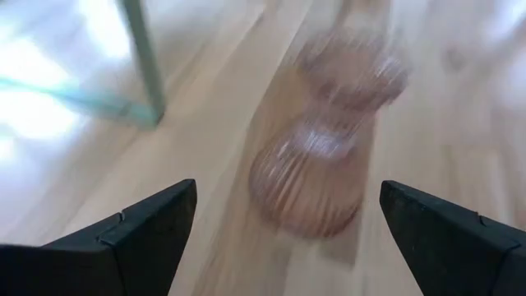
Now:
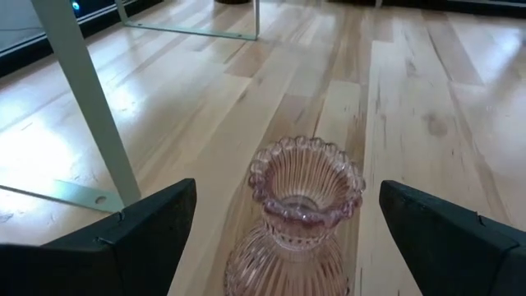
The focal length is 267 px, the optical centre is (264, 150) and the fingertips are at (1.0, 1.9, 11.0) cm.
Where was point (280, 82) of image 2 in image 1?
[299, 7]
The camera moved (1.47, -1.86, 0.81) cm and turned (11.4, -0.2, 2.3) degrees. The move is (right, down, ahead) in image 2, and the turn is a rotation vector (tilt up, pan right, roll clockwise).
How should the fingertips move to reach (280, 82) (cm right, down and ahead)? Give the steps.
In image 1: (299, 7)
Lens distortion: small
Without the rotation = (299, 7) rotated by (-11.4, 0.2, -2.3) degrees = (293, 68)
Disparity in y = 68 - 82 = -14 px
Pixels from centre = 68 - 150 = -82 px
Depth = (focal length × move down - pixels from centre × move ahead) / disparity = (267 × (-1.86) - (-82) × 0.81) / (-14) = (-496.62 - (-66.42)) / (-14) = -430.2 / (-14) = 30.7 cm
Right of the camera = (x - centre x) × depth / focal length = (280 - 264) × 30.7 / 267 = 1.8 cm
Down from the camera = (y - centre y) × depth / focal length = (82 - 150) × 30.7 / 267 = -7.8 cm
From the fingertips = (right, down, depth) - fingertips = (1.8, -7.8, 30.7) - (1.0, 1.9, 11.0) = (0.8, -9.7, 19.7) cm
Would the fingertips close on that exact spot? no
